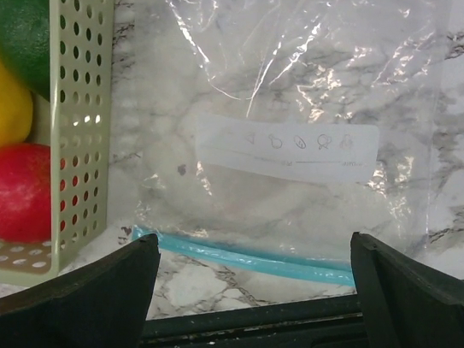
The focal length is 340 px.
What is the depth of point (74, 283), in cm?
9.1
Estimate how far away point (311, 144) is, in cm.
28.3
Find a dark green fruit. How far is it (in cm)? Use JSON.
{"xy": [20, 13], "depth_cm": 21.1}
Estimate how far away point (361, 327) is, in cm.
31.8
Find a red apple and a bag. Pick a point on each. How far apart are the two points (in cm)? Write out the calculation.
Red apple: at (22, 163), depth ≈ 23.2 cm
Bag: at (288, 103), depth ≈ 27.7 cm
Gap in the image plane ≈ 19.6 cm
Depth gap = 27.7 − 23.2 = 4.5 cm
Total distance = √(gap in the image plane² + depth gap²) = √(19.6² + 4.5²) = 20.1 cm
